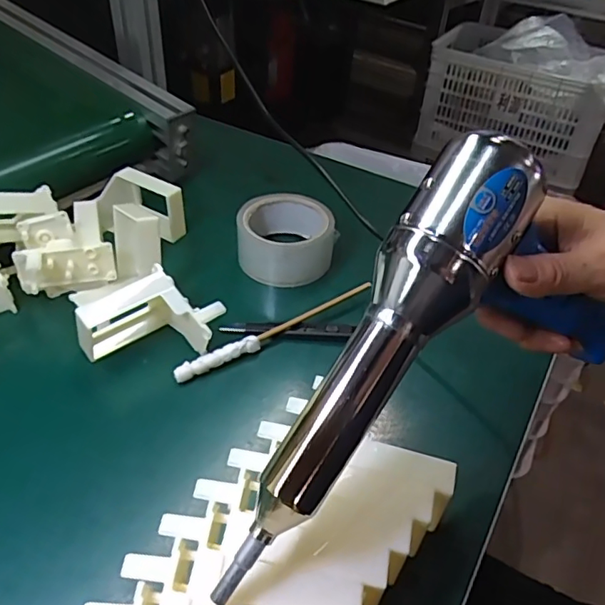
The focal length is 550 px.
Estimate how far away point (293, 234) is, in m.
0.52
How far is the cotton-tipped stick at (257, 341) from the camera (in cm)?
46.2
